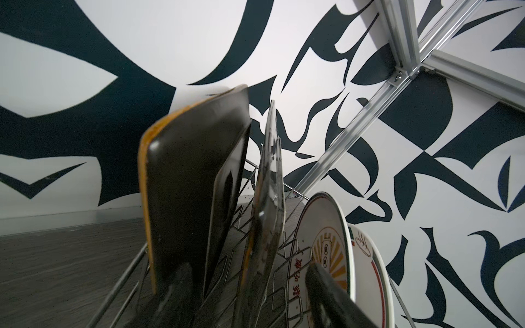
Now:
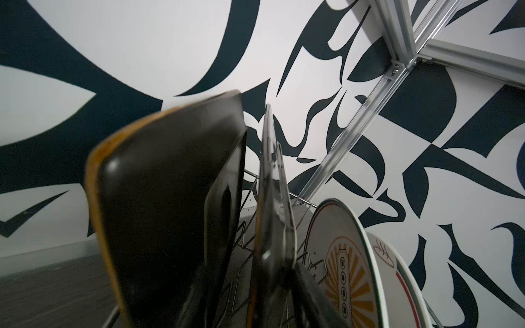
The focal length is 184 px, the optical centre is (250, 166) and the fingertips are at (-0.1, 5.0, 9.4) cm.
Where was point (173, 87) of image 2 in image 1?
[186, 76]
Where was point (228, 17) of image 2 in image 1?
[242, 15]
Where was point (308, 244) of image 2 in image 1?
[298, 232]
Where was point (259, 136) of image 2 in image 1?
[261, 129]
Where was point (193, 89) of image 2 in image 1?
[204, 79]
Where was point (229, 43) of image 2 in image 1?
[241, 39]
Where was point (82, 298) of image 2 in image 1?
[96, 257]
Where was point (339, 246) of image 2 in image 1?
[325, 235]
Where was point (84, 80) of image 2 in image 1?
[108, 64]
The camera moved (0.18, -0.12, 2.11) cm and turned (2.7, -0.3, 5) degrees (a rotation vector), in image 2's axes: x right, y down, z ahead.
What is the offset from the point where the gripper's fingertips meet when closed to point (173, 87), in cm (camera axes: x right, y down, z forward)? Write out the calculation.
Same point in image 1: (186, 76)
Lens distortion: small
Corrected for the turn = (186, 76) rotated by (-2.7, 0.3, -5) degrees = (181, 92)
Disparity in x = 181 - 173 = 8 px, too small to triangulate
Depth by eye ≈ 19.9 cm
Right of the camera ≈ -8.4 cm
Down from the camera ≈ -8.1 cm
Offset = (right, down, depth) - fingertips = (-8.4, -8.1, 19.9) - (-0.1, 5.0, 9.4) = (-8.3, -13.1, 10.5) cm
Between the fingers? no
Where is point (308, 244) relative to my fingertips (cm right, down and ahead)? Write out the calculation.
Same point in image 1: (298, 232)
Lens distortion: small
Corrected for the turn = (298, 232) rotated by (-2.7, 0.3, -5) degrees = (306, 237)
Disparity in y = 237 - 244 = -7 px, too small to triangulate
Depth by eye ≈ 29.6 cm
Right of the camera ≈ 9.3 cm
Down from the camera ≈ 11.8 cm
Offset = (right, down, depth) - fingertips = (9.3, 11.8, 29.6) - (-0.1, 5.0, 9.4) = (9.4, 6.8, 20.2) cm
Between the fingers? no
